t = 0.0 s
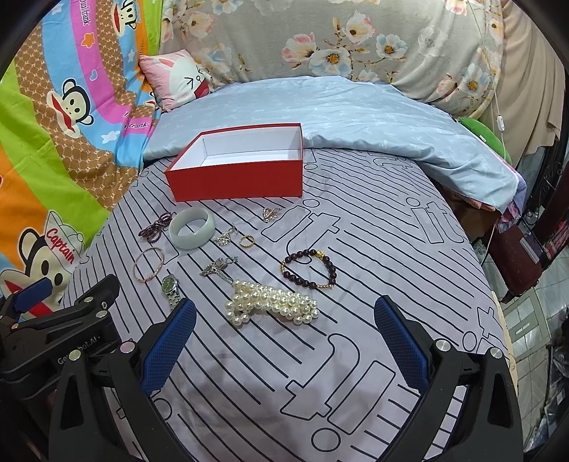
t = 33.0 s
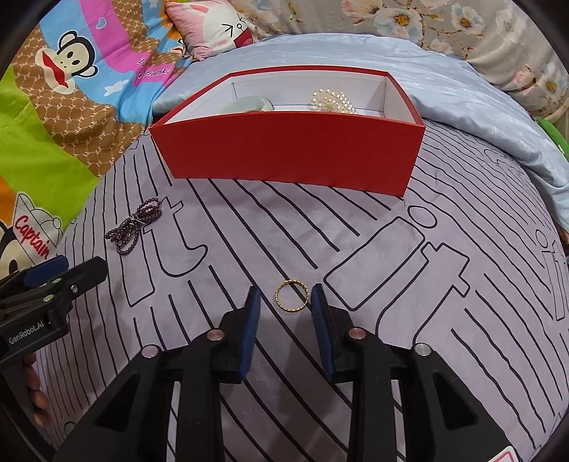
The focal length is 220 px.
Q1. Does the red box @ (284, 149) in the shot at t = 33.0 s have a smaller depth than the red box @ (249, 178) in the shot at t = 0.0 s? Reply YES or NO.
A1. YES.

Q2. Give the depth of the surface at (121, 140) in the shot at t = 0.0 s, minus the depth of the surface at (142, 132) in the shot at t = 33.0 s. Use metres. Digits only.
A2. 0.141

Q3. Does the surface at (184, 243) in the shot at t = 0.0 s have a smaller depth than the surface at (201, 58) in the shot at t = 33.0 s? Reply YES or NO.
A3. YES.

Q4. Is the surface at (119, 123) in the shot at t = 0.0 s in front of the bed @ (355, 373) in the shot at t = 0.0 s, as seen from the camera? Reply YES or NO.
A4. NO.

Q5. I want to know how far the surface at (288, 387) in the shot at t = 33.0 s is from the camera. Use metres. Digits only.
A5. 0.099

